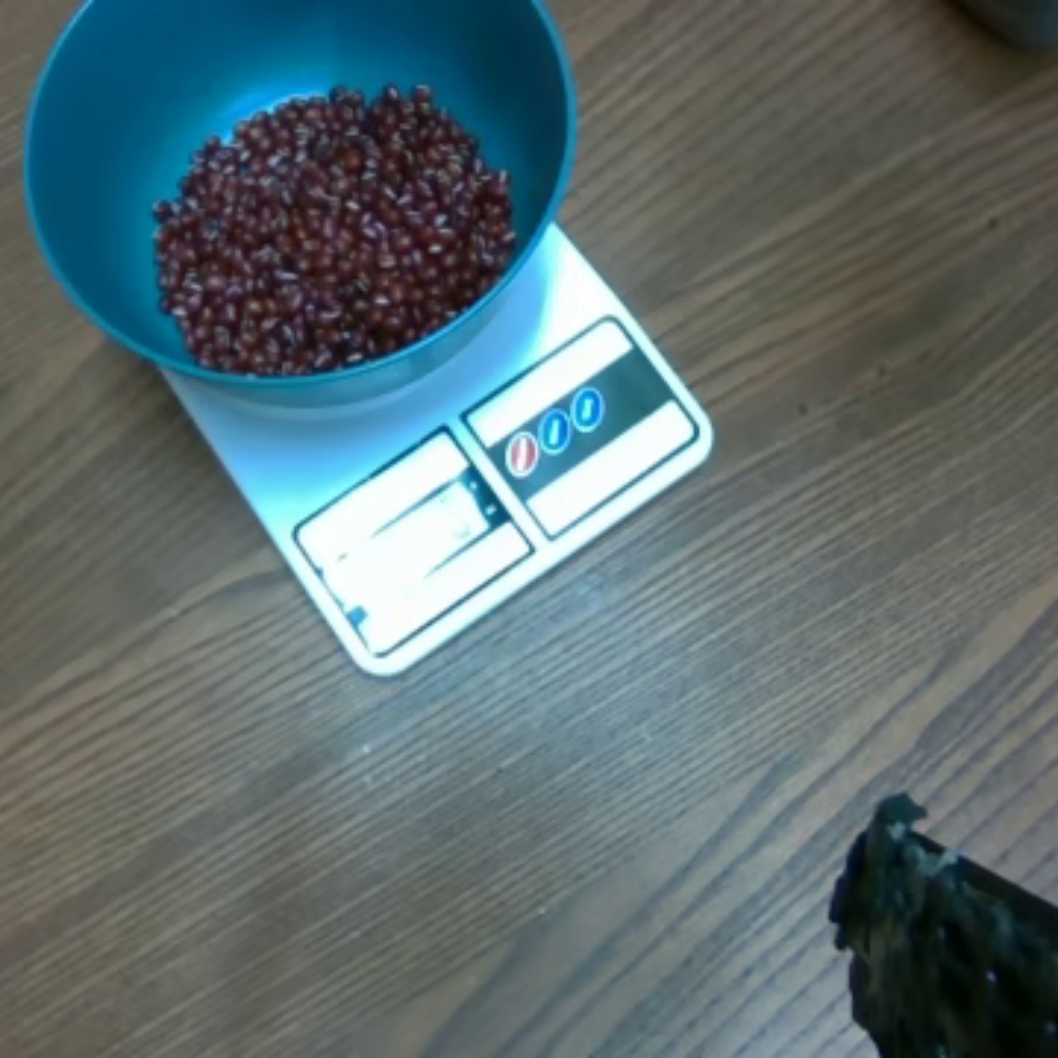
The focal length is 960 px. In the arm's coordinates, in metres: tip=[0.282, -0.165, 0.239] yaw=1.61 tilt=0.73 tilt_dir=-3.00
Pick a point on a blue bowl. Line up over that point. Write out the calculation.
Blue bowl: at (168, 69)
Going straight down, the gripper lands at: (459, 816)
Offset right in the picture ≈ -0.098 m
Offset up in the picture ≈ 0.252 m
Picture right, in the arm's axes = (cos(yaw), sin(yaw)) = (cos(1.61), sin(1.61)) = (-0.039, 0.999)
Picture up, in the arm's axes = (-sin(yaw), cos(yaw)) = (-0.999, -0.039)
Move = offset right · picture right + offset up · picture up = -0.098 · (-0.039, 0.999) + 0.252 · (-0.999, -0.039) = (-0.248, -0.108) m
Target = tip + move = (0.282, -0.165) + (-0.248, -0.108) = (0.034, -0.273) m
Length of the move = √((-0.248)² + (-0.108)²) = 0.270 m
Lined up already (within 0.02 m)? 0.270 ≥ 0.02, so no
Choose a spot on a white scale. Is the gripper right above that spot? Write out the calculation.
White scale: at (430, 489)
Going straight down, the gripper lands at: (459, 816)
Offset right in the picture ≈ -0.009 m
Offset up in the picture ≈ 0.112 m
Picture right, in the arm's axes = (cos(yaw), sin(yaw)) = (cos(1.61), sin(1.61)) = (-0.039, 0.999)
Picture up, in the arm's axes = (-sin(yaw), cos(yaw)) = (-0.999, -0.039)
Move = offset right · picture right + offset up · picture up = -0.009 · (-0.039, 0.999) + 0.112 · (-0.999, -0.039) = (-0.112, -0.013) m
Target = tip + move = (0.282, -0.165) + (-0.112, -0.013) = (0.170, -0.178) m
Length of the move = √((-0.112)² + (-0.013)²) = 0.113 m
Lined up (within 0.02 m)? 0.113 ≥ 0.02, so no
